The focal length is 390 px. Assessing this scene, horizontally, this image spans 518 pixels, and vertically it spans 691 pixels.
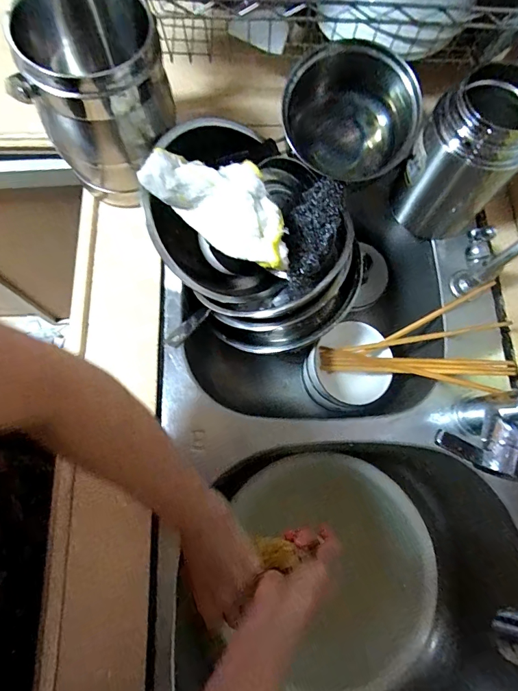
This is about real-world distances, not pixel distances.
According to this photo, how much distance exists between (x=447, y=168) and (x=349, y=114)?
0.165 m

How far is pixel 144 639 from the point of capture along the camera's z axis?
39.8 centimetres

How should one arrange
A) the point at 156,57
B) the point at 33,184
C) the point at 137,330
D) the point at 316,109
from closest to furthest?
the point at 156,57 < the point at 316,109 < the point at 33,184 < the point at 137,330

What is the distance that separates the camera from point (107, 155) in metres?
0.418

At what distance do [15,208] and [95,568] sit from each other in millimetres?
564

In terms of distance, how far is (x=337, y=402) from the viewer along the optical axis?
0.519m

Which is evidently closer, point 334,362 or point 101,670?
point 101,670

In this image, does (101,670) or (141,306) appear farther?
(141,306)

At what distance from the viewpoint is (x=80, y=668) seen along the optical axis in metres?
0.381

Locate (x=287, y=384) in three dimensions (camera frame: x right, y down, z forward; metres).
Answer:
(0.047, 0.063, 0.641)

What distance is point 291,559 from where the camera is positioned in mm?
401

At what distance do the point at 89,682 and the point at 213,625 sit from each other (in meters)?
0.130

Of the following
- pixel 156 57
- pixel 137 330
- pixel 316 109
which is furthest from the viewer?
pixel 137 330

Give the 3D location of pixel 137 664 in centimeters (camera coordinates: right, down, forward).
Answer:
(-12.1, 31.8, 38.9)

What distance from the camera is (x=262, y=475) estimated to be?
53.6cm

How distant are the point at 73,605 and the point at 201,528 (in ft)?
0.528

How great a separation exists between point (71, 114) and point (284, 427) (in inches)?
15.16

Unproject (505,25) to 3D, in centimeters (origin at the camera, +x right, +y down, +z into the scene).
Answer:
(27.7, -36.1, 44.0)

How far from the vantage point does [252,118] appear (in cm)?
55.8

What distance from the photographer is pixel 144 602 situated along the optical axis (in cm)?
41.0

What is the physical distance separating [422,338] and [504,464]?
0.175 metres

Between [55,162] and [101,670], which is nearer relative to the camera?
[101,670]

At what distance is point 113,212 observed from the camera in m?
0.551
